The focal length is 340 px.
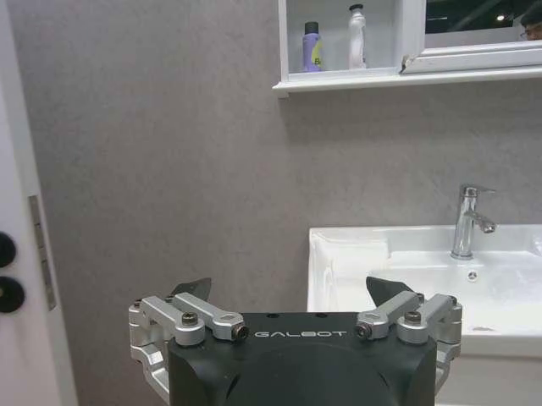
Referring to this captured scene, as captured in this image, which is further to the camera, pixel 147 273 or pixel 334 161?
pixel 147 273

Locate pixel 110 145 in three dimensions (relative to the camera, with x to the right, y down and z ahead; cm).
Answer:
(-48.5, -18.5, 98.8)

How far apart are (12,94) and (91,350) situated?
3.270 ft

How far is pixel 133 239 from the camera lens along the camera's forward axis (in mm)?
1037

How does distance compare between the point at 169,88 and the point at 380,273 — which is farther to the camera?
the point at 169,88

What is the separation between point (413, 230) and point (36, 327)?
854 millimetres

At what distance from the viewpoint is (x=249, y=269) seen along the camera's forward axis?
1014mm

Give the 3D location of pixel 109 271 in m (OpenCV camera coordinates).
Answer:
(-0.527, 0.208, 1.068)

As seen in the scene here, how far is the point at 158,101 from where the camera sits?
947 mm

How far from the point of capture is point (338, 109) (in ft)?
2.932

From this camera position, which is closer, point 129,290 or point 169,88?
point 169,88

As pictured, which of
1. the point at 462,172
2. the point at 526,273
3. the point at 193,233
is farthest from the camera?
the point at 193,233

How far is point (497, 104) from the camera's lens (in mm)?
847

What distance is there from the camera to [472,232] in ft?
2.755

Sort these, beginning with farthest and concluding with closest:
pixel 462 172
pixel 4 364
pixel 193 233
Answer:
pixel 193 233 > pixel 462 172 > pixel 4 364

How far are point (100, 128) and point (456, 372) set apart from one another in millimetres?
1047

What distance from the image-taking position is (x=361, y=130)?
0.897m

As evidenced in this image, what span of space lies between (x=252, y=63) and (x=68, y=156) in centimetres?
62.7

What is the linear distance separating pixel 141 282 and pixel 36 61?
72.8 cm

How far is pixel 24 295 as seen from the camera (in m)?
0.457

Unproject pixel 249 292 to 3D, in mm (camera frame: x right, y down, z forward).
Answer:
(-73, 264, 1028)

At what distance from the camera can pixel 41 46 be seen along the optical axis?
957mm

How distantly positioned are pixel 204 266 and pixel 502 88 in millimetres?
951
